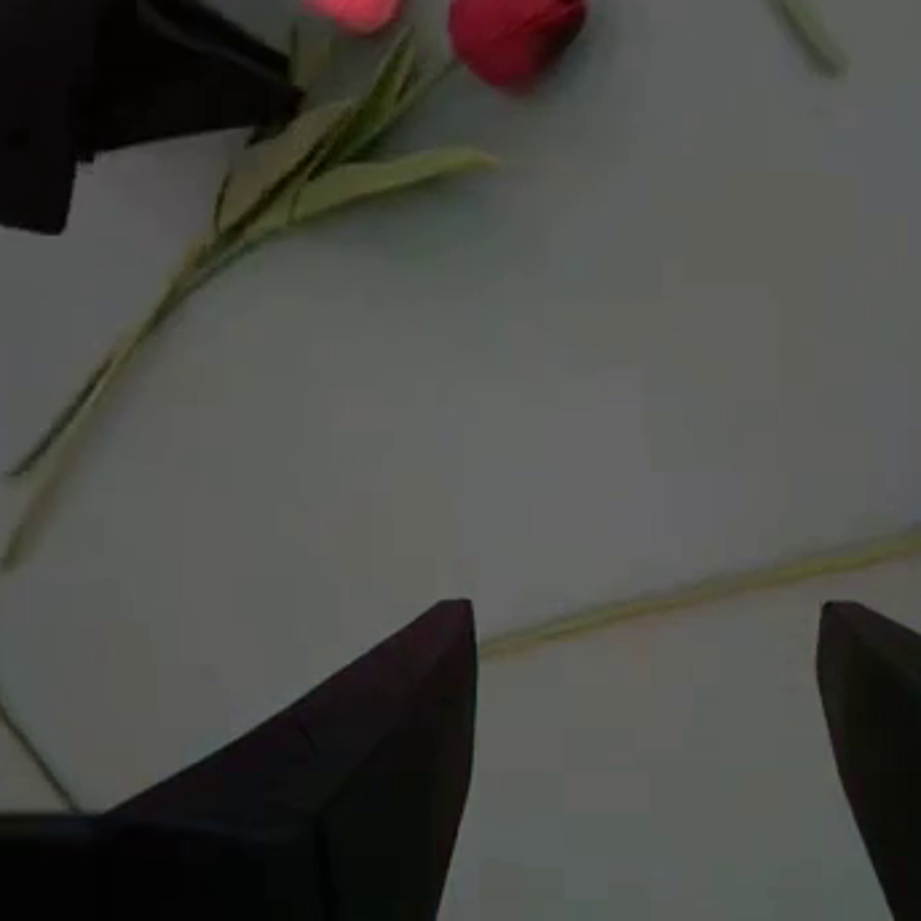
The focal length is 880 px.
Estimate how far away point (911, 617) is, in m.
0.25
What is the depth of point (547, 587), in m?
0.29
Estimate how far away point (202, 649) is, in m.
0.36
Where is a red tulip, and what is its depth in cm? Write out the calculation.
Location: (507, 57)
Edges: (453, 45), (568, 45)
Size in pixels = 568 - 453 = 115 px
Physical size ≈ 3.6 cm
Depth = focal length · physical size / size in pixels = 880 · 3.6 / 115 = 27.5 cm
